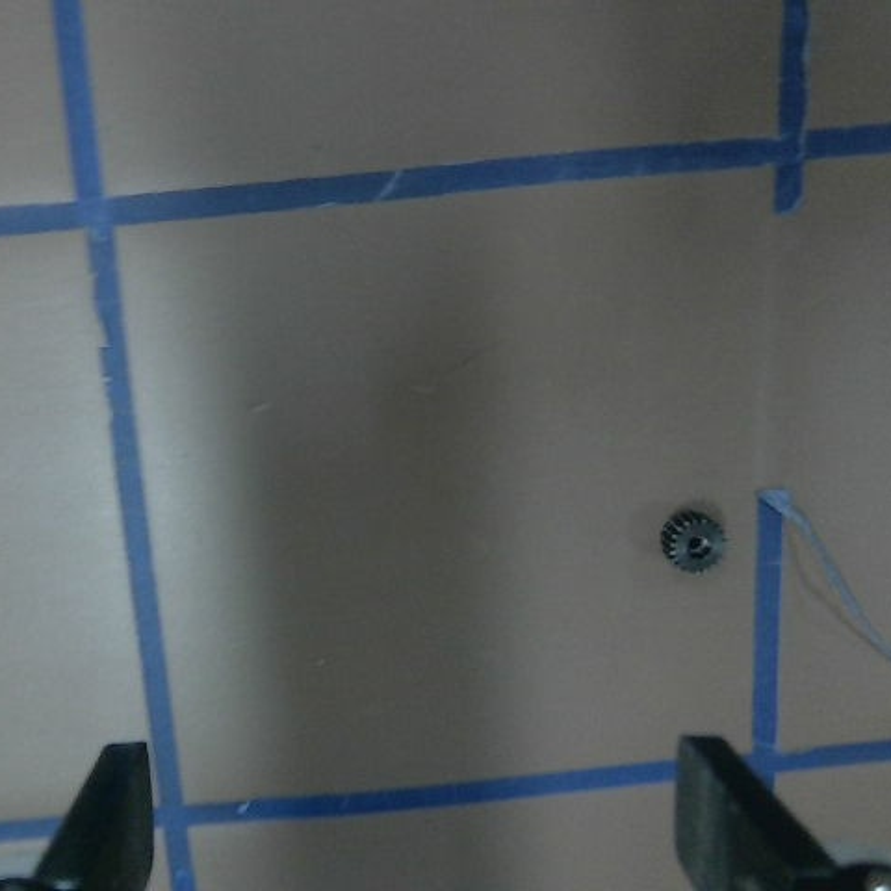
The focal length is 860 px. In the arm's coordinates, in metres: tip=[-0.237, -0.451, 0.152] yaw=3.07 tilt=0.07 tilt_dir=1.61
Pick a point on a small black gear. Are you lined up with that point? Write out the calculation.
Small black gear: at (693, 537)
Going straight down, the gripper lands at: (372, 516)
Offset right in the picture ≈ 0.121 m
Offset up in the picture ≈ -0.009 m
Picture right, in the arm's axes = (cos(yaw), sin(yaw)) = (cos(3.07), sin(3.07)) = (-0.997, 0.072)
Picture up, in the arm's axes = (-sin(yaw), cos(yaw)) = (-0.072, -0.997)
Move = offset right * picture right + offset up * picture up = 0.121 * (-0.997, 0.072) + (-0.009) * (-0.072, -0.997) = (-0.120, 0.018) m
New position = tip + move = (-0.237, -0.451) + (-0.120, 0.018) = (-0.357, -0.433) m
Distance to move = sqrt((-0.120)^2 + 0.018^2) = 0.121 m
Lined up (within 0.02 m)? 0.121 >= 0.02, so no
